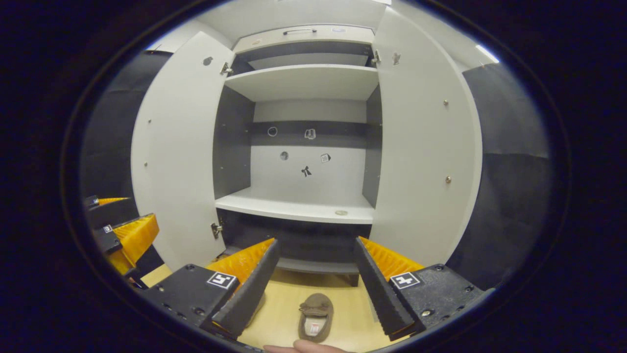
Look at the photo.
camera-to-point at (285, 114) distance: 63 cm
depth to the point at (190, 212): 30 cm
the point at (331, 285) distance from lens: 43 cm
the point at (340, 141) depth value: 63 cm
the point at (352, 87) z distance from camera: 47 cm
